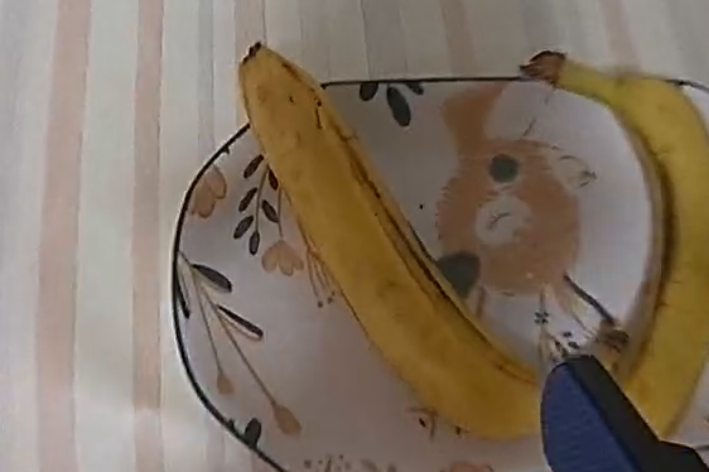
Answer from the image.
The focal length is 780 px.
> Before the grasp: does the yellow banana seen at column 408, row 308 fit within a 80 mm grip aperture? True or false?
True.
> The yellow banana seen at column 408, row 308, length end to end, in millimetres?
164
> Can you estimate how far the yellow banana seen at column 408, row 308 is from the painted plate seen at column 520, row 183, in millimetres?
89
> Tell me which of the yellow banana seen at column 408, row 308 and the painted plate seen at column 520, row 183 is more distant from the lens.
painted plate
